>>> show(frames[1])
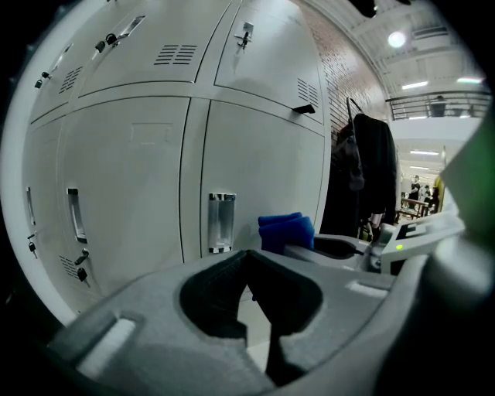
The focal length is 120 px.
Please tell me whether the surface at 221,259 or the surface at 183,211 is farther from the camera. the surface at 183,211
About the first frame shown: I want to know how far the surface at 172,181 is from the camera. approx. 15.4 cm
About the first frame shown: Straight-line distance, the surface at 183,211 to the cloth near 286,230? approx. 15.4 cm
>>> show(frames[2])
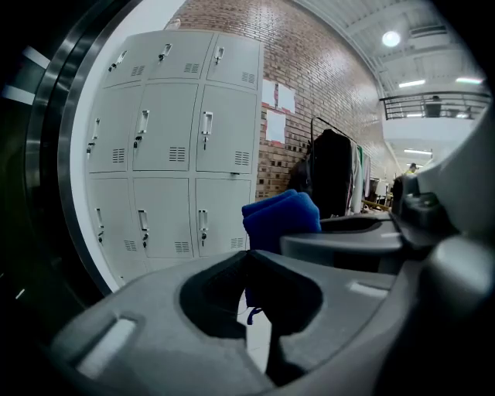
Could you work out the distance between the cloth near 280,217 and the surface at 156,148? approx. 56.2 cm
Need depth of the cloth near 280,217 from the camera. approx. 11.0 cm
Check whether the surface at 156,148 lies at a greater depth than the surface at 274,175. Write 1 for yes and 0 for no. 0
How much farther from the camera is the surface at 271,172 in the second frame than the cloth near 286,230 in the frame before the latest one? 92.8 cm
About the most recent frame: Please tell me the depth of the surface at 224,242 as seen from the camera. approx. 59.8 cm
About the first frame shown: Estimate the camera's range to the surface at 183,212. approx. 16.6 cm
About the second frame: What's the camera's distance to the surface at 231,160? approx. 52.5 cm
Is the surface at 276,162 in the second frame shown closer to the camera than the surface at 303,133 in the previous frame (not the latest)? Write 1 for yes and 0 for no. 0
